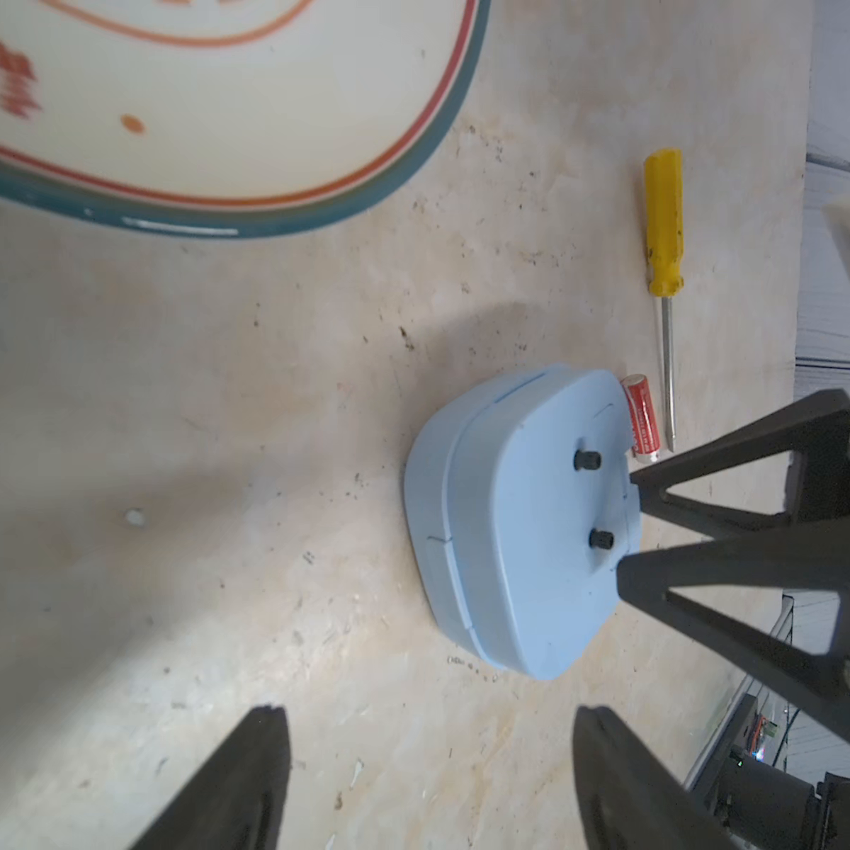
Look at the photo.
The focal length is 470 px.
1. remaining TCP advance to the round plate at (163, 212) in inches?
About 1.2 inches.
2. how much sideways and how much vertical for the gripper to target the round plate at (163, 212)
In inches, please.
Left: 1.8 inches / up: 3.4 inches.
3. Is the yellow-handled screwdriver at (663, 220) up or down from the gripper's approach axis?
Up.
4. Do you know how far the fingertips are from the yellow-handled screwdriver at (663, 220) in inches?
About 10.1 inches.
